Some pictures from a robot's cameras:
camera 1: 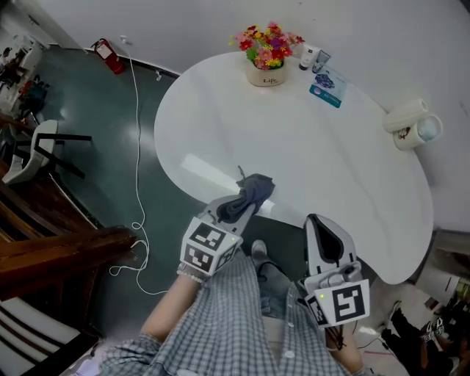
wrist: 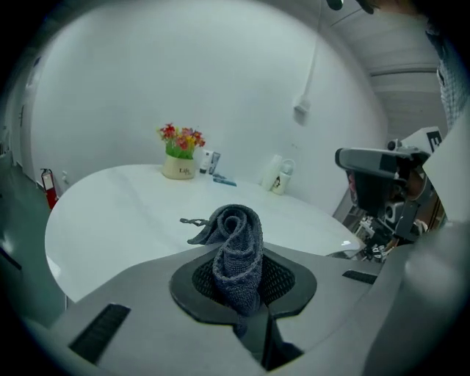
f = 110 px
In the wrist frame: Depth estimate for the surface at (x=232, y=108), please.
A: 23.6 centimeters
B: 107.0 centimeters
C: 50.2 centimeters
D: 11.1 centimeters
C

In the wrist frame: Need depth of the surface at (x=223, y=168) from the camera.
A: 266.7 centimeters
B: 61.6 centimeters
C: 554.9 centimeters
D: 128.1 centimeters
B

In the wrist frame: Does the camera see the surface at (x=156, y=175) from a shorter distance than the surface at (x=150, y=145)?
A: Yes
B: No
A

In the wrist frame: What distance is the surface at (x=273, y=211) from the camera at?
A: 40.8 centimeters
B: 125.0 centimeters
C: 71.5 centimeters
A

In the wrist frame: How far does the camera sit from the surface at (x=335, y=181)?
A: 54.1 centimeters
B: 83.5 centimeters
B

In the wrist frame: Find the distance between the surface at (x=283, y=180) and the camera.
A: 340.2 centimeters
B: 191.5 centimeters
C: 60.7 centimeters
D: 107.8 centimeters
C

